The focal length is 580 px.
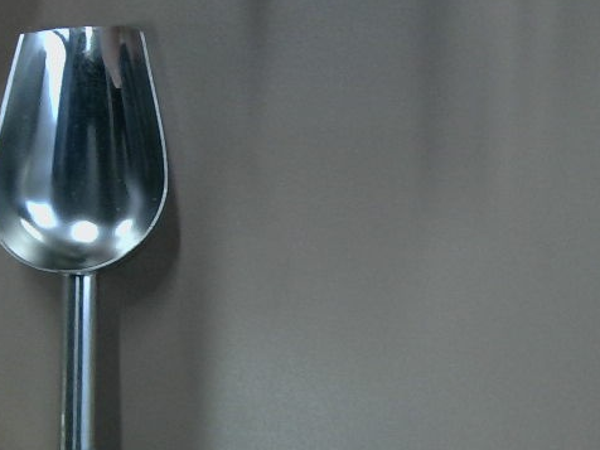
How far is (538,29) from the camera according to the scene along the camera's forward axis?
0.344 m

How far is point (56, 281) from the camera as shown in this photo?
0.349m

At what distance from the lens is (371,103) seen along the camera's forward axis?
0.346 meters

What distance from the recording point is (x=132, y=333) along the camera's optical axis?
348 mm

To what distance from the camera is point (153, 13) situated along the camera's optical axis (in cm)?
34.7

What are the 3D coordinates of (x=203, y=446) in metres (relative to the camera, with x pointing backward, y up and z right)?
(-0.348, -0.135, -0.059)

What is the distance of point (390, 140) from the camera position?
346 mm

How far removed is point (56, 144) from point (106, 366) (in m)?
0.134

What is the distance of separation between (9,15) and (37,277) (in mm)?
157

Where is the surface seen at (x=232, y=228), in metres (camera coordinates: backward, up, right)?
(-0.347, -0.002, -0.040)

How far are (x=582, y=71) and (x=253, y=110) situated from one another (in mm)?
192

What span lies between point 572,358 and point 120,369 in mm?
271

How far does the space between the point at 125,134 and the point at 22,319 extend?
132 mm

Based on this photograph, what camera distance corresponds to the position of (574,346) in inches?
13.59

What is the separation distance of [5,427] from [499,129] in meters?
0.347

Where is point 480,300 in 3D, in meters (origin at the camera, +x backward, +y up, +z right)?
(-0.346, -0.045, 0.107)

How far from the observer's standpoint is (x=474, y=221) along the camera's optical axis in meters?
0.346

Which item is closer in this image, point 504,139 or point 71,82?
point 71,82

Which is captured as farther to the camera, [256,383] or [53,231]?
[256,383]

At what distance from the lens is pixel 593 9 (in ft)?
1.128
